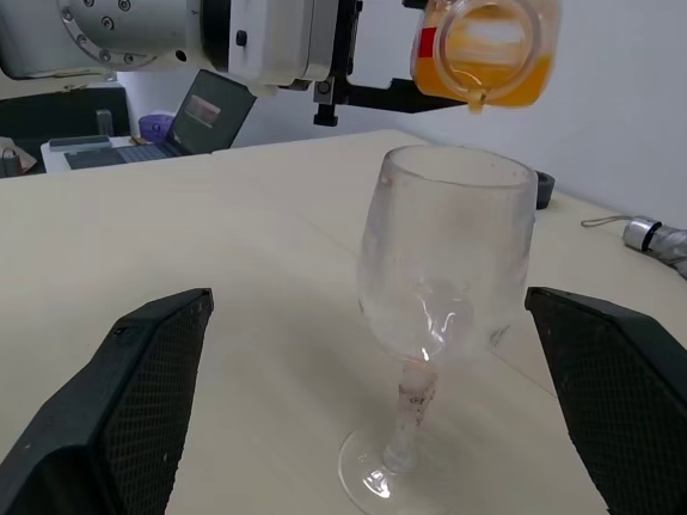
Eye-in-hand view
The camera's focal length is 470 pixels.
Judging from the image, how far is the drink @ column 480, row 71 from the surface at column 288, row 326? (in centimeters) about 25.1 cm
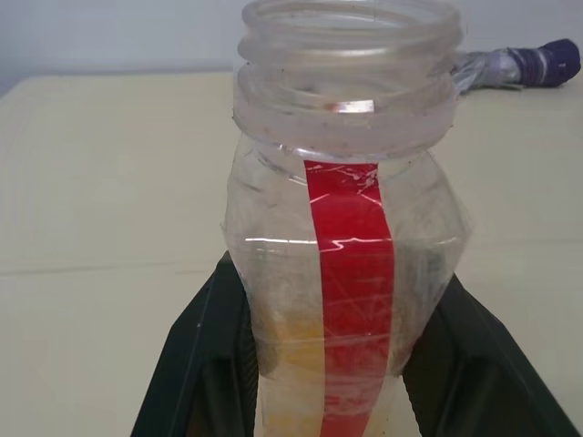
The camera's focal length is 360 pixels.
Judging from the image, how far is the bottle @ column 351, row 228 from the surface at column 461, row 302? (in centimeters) about 2.4 cm
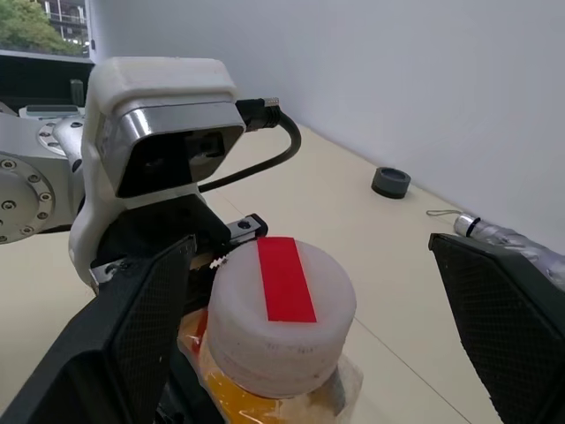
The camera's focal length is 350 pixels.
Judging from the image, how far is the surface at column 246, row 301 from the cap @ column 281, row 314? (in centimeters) about 1.0 cm
